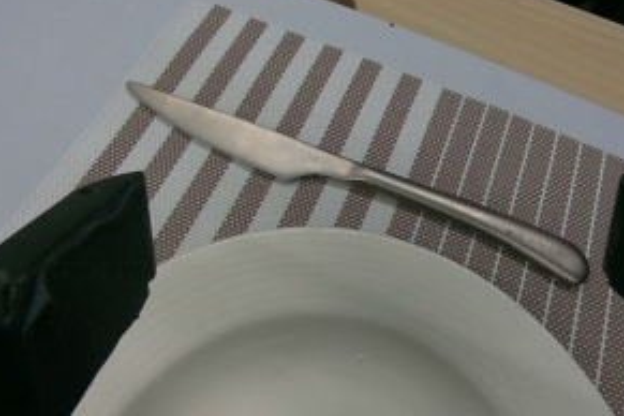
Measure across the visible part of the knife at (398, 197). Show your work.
True size ≈ 21.5 cm
Edges: (148, 107), (586, 266)
Apparent size = √((586 - 148)² + (266 - 107)²) = 466 px
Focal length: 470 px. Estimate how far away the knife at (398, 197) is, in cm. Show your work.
Depth = focal length · true size / apparent size = 470 · 21.5 / 466 = 21.7 cm
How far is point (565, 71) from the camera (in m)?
0.287
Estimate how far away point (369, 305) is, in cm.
16.5
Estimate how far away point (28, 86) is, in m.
0.231
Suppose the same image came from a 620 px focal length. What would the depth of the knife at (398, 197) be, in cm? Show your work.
Depth = focal length · true size / apparent size = 620 · 21.5 / 466 = 28.6 cm
